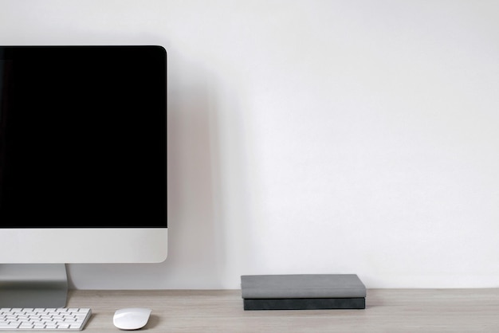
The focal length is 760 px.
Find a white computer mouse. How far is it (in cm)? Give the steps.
Pixel: (131, 318)
Endpoints: (112, 321), (150, 314)
Apparent span = sqrt((150 - 112)^2 + (321 - 314)^2) = 39 px
Physical span: about 6.7 cm
Distance from the camera = focal length * physical span / apparent span = 760 * 6.7 / 39 = 130.6 cm
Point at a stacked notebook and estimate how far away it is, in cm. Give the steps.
Pixel: (303, 291)
Endpoints: (242, 291), (365, 291)
Apparent span = 365 - 242 = 123 px
Physical span: about 22.9 cm
Distance from the camera = focal length * physical span / apparent span = 760 * 22.9 / 123 = 141.5 cm
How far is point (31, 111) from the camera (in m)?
1.434
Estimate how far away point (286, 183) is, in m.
1.574
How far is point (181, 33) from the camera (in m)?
1.573
